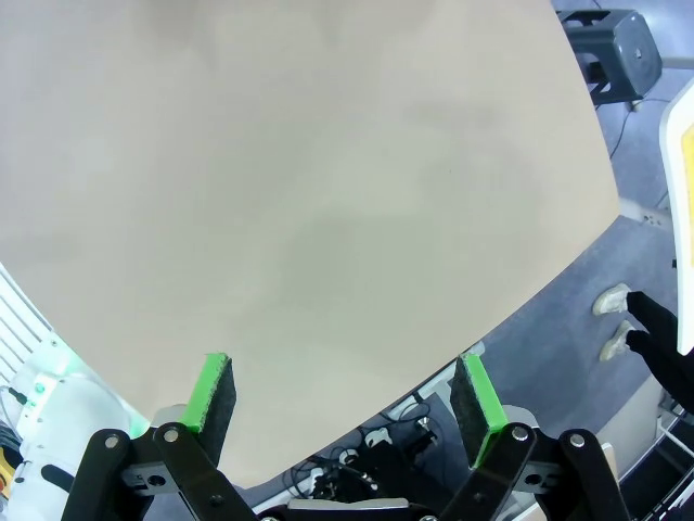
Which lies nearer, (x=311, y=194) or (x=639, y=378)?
(x=311, y=194)

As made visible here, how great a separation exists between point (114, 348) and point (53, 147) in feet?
0.627

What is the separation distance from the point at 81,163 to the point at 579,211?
20.11 inches

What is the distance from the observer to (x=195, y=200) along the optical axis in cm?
29.8

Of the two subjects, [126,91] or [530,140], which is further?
[530,140]

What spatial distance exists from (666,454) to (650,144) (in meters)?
3.161

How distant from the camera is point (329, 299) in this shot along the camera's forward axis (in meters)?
0.358

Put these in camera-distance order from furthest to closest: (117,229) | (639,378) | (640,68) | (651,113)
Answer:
(639,378), (651,113), (640,68), (117,229)

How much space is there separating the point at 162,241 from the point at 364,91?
21.0 centimetres

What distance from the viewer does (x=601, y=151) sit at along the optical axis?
15.24 inches

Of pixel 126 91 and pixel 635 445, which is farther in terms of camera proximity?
pixel 635 445

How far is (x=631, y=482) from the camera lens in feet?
9.123

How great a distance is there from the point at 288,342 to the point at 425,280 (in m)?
0.144

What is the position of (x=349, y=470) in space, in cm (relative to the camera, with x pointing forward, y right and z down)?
(141.6, 0.0, 80.0)

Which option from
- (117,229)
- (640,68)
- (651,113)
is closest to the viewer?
(117,229)

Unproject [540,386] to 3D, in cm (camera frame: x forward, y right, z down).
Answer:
(181.0, 99.1, 61.4)

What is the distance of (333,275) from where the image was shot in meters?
0.351

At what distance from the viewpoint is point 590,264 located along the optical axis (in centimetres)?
163.0

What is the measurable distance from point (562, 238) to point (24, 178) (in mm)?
552

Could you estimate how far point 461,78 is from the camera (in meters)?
0.319

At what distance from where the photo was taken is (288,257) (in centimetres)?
33.6

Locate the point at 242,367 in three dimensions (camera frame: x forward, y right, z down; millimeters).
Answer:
(359, -103, 95)

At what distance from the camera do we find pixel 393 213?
0.347 m
